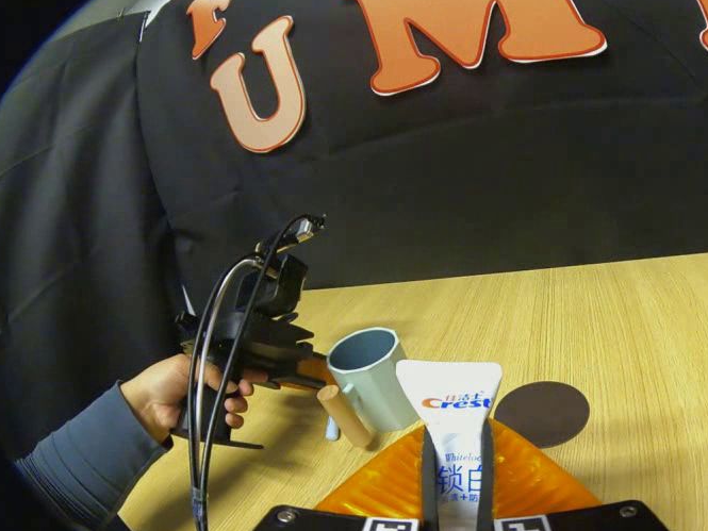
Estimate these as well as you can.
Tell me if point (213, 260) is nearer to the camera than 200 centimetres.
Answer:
yes
